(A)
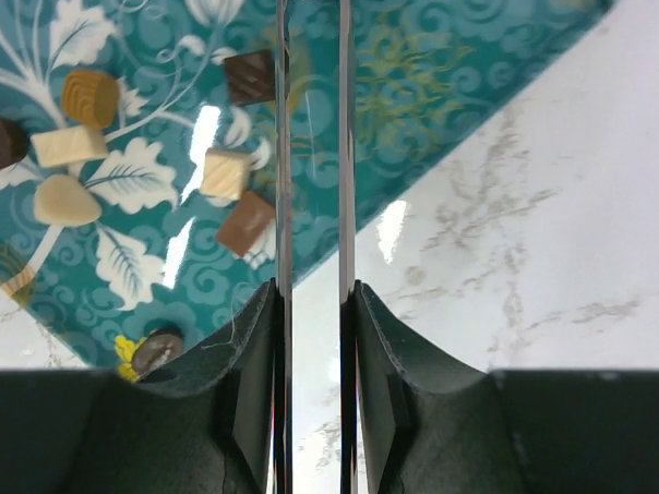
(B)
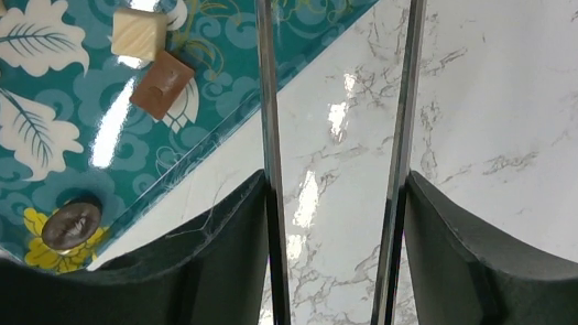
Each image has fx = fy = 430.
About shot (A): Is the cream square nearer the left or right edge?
left

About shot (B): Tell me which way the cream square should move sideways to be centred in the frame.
right

